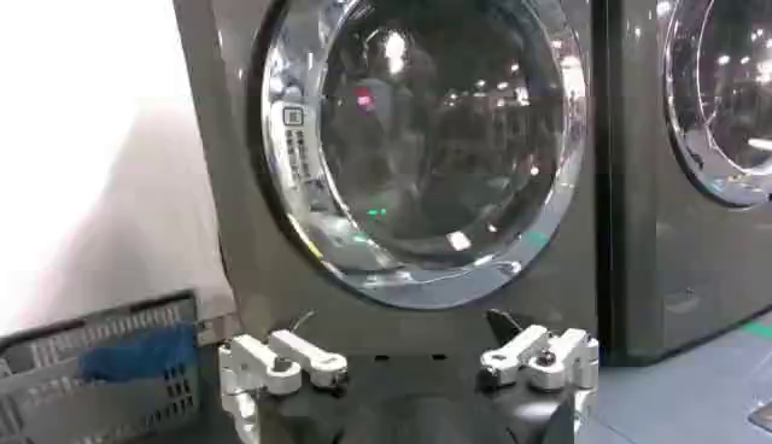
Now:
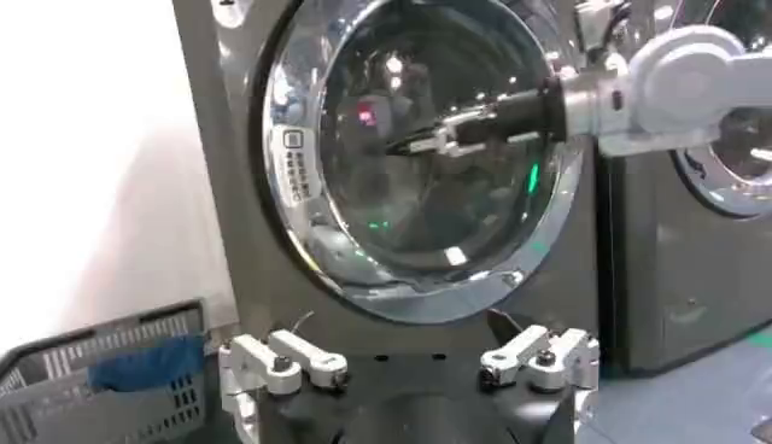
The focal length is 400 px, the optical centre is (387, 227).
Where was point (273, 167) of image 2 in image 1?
[272, 148]
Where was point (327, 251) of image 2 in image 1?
[327, 237]
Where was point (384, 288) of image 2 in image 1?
[385, 275]
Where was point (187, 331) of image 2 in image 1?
[180, 320]
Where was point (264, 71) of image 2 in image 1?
[261, 53]
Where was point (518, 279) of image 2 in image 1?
[516, 269]
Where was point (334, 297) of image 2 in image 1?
[336, 283]
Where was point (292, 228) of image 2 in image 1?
[292, 212]
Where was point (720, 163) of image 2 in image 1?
[720, 152]
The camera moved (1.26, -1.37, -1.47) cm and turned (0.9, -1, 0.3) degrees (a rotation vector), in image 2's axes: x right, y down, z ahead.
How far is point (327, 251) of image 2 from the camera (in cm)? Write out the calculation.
In image 1: (327, 237)
Lens distortion: small
With the camera's turn undone = (327, 237) rotated by (-0.9, 1, -0.3) degrees = (334, 244)
Shift in x = 334 - 327 = 7 px, too small to triangulate
Depth ~ 57.6 cm
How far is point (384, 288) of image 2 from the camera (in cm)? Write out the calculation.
In image 1: (385, 275)
Lens distortion: small
With the camera's turn undone = (385, 275) rotated by (-0.9, 1, -0.3) degrees = (392, 281)
Shift in x = 392 - 384 = 8 px, too small to triangulate
Depth ~ 60.9 cm
